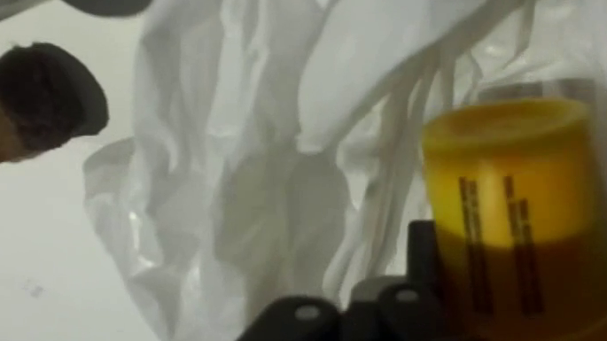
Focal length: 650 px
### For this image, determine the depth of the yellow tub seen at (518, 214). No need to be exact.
About 0.13 m

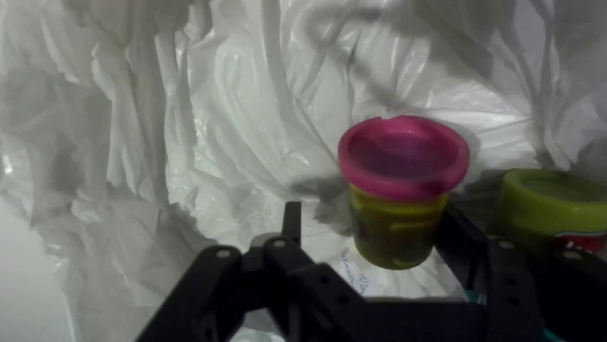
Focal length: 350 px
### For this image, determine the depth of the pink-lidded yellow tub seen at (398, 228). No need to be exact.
About 0.14 m

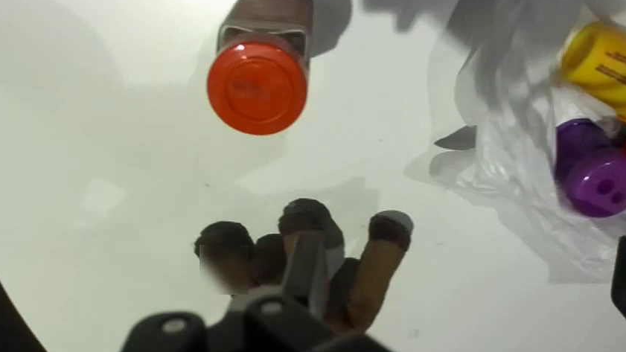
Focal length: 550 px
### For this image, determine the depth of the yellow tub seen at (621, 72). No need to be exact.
About 0.30 m

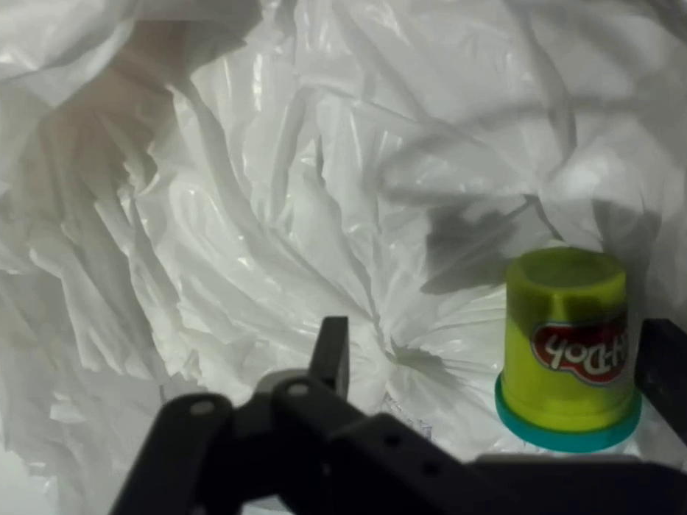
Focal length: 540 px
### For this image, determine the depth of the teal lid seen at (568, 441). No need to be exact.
About 0.17 m

